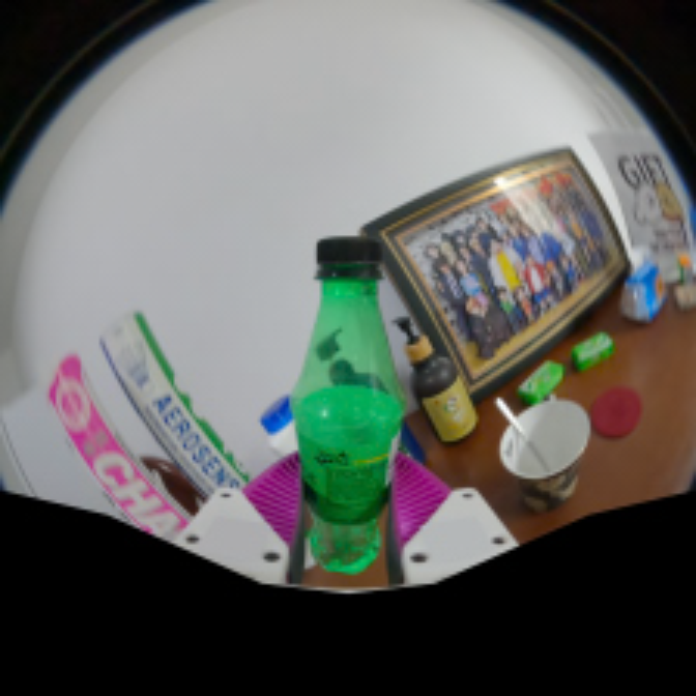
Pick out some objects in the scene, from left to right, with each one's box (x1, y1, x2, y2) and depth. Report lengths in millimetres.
blue bottle cap: [261, 395, 292, 435]; 314 mm
framed group photo: [360, 149, 628, 401]; 405 mm
paper cup: [500, 398, 590, 513]; 202 mm
green small packet: [519, 360, 566, 404]; 336 mm

